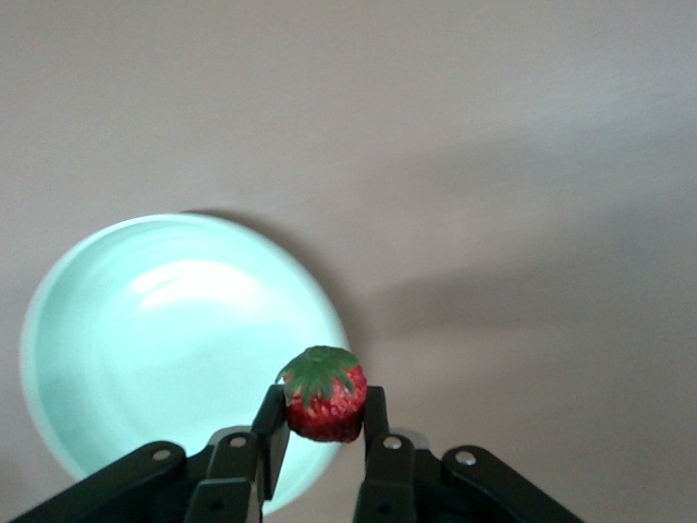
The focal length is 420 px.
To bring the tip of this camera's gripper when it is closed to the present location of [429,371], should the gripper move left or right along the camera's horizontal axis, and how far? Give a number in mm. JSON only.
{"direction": "right", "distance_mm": 60}

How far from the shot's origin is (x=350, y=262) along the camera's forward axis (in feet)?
0.858

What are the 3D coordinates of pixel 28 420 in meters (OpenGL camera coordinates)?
(-0.226, -0.107, -0.292)

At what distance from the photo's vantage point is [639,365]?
0.854 feet

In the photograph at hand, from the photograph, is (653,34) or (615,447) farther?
(615,447)

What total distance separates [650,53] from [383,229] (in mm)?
178

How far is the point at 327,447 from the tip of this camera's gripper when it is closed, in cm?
10.8

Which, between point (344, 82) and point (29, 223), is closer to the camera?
point (344, 82)

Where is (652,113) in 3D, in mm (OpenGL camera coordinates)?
(172, 87, -239)

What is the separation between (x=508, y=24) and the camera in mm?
236

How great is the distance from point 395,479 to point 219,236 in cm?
18.4

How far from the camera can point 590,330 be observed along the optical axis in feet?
0.850

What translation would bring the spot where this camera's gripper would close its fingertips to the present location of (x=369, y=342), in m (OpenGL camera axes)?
(0.022, 0.014, -0.104)

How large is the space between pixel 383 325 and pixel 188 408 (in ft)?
0.457

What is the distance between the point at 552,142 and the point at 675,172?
73mm

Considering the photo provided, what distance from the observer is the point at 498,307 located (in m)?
0.260

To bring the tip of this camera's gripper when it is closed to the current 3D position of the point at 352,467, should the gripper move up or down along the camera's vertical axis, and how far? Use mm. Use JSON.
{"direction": "down", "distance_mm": 73}

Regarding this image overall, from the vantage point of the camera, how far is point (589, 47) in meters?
0.236

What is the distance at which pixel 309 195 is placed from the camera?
0.257m

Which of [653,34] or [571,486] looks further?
[571,486]

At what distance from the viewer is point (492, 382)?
26.7cm

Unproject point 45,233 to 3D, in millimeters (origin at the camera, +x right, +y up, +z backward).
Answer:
(-199, 21, -271)

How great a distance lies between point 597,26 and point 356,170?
15.6 centimetres

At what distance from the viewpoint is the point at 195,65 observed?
0.820ft
